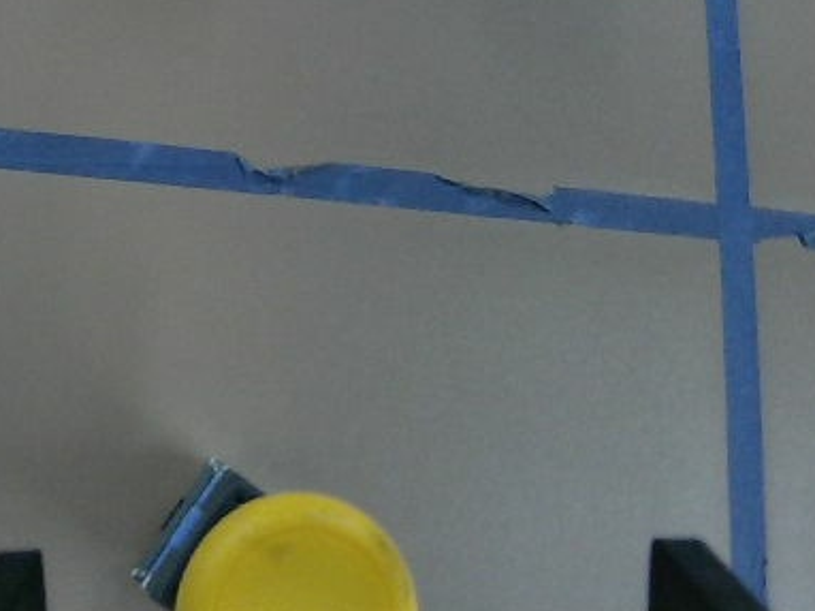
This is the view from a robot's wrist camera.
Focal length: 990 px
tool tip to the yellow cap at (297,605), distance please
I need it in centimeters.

1.1 cm

